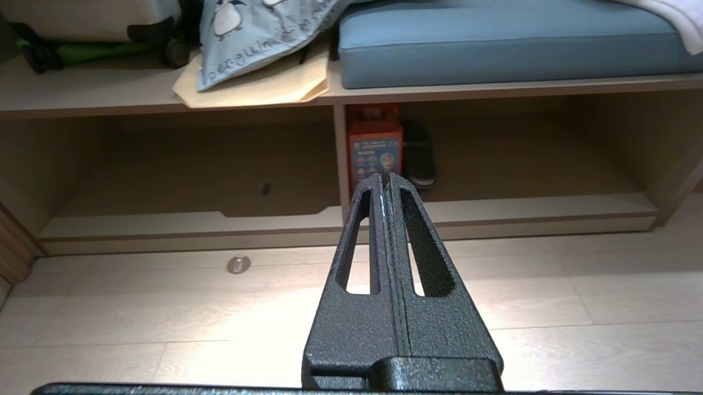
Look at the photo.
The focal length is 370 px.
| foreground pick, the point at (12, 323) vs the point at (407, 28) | the point at (407, 28) |
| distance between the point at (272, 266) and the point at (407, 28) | 61.9cm |
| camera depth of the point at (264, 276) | 90.4cm |
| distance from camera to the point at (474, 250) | 93.4cm |
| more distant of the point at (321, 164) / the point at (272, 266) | the point at (321, 164) |
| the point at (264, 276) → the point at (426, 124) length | 69.5cm |
